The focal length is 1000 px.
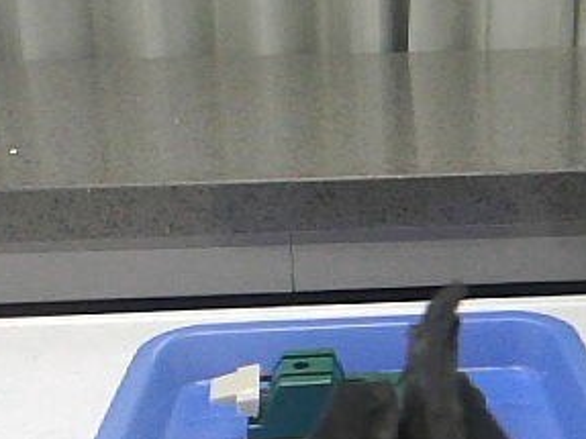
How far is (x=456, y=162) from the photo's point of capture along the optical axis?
742 millimetres

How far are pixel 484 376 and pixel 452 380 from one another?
51.1 centimetres

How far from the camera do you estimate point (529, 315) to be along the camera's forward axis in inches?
24.52

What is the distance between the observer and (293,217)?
28.55 inches

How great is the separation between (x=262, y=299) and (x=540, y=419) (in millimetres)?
264

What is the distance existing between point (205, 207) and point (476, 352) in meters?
0.225

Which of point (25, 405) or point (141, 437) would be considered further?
point (25, 405)

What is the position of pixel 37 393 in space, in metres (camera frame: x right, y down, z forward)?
(-0.155, 0.106, 0.637)

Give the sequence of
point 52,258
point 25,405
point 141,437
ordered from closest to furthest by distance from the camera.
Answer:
point 141,437
point 25,405
point 52,258

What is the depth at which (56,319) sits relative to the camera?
74.3 cm

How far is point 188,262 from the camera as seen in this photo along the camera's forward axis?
745 mm

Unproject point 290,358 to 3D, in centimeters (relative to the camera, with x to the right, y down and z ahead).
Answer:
(-0.1, 7.5, 54.2)

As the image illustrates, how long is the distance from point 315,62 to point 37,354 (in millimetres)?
630

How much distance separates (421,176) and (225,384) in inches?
9.66

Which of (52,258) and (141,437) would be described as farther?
(52,258)

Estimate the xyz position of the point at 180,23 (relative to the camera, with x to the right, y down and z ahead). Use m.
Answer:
(-0.141, -0.249, 1.295)

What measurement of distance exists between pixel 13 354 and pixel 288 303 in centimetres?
19.5

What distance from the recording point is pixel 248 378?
53.5 centimetres

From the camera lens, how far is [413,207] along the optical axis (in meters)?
0.718

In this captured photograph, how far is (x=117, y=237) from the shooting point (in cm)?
73.7

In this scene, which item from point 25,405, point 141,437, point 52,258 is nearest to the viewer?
point 141,437

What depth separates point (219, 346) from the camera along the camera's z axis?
0.625 m
